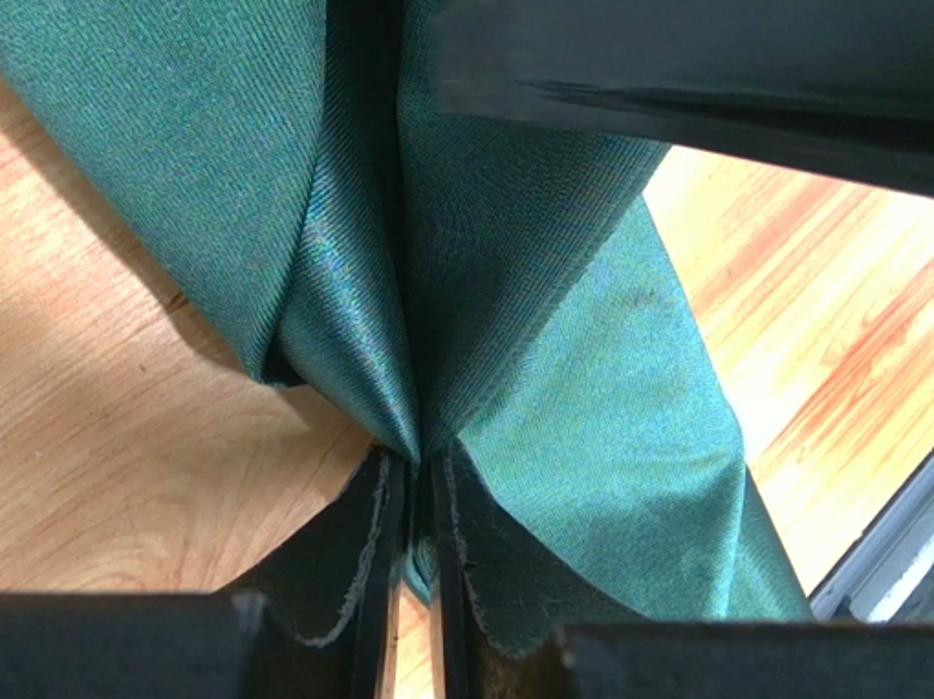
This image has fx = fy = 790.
- the cloth at pixel column 396, row 240 sideways distance from gripper: 0.3 centimetres left
- remaining fingertip advance to the cloth at pixel column 396, row 240: 1.4 centimetres
